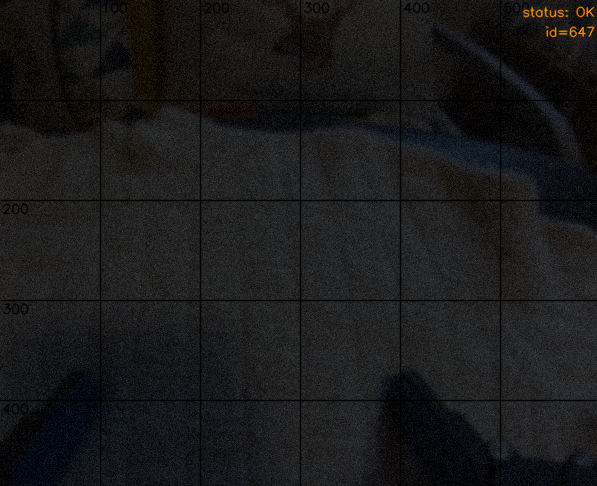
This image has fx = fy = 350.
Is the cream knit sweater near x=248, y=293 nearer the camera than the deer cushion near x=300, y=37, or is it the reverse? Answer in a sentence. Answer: The cream knit sweater is nearer the lens.
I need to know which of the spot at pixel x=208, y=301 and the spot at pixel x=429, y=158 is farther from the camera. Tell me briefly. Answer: Farther: the spot at pixel x=429, y=158
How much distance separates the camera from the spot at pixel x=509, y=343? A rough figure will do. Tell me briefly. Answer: Approximately 125mm.
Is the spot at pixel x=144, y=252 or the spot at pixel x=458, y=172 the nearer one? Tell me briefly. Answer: Looks like the spot at pixel x=144, y=252.
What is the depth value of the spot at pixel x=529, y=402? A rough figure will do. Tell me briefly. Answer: 108mm, roughly.
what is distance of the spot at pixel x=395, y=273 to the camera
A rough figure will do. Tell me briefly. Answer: About 140mm.
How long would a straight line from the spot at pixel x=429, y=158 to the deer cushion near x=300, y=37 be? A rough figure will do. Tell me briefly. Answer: Straight line: 443mm.
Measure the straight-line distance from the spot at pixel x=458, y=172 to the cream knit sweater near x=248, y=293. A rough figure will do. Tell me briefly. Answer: Somewhere around 129mm.
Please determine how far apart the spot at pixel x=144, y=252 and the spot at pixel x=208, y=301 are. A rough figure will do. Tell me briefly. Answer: About 35mm, straight-line.
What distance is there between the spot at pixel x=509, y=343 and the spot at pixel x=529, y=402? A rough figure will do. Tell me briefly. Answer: About 27mm.
